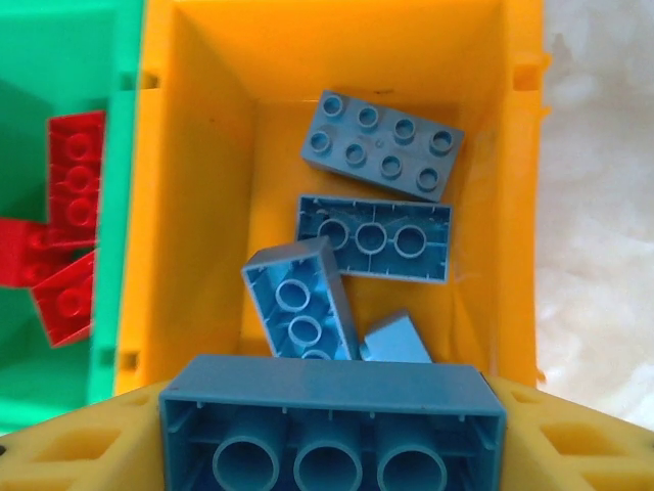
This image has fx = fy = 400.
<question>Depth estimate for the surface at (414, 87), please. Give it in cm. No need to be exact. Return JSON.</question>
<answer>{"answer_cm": 17}</answer>
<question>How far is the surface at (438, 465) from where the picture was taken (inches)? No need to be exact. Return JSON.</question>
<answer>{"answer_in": 3}</answer>
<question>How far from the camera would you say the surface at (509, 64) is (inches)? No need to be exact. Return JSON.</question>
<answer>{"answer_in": 4}</answer>
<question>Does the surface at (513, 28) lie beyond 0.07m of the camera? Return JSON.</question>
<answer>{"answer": true}</answer>
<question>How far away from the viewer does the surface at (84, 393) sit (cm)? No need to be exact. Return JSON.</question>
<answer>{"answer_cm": 18}</answer>
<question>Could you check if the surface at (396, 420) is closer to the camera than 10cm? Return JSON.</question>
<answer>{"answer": true}</answer>
